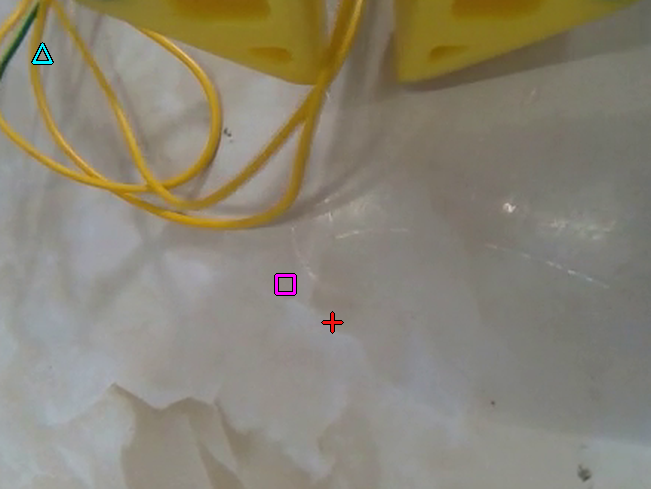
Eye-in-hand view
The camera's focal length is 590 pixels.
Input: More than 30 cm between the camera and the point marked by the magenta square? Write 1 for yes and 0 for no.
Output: 0
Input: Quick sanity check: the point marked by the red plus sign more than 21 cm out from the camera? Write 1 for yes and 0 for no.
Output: 0
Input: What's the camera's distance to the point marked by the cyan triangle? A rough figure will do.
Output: 16 cm
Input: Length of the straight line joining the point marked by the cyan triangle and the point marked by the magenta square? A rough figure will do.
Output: 10 cm
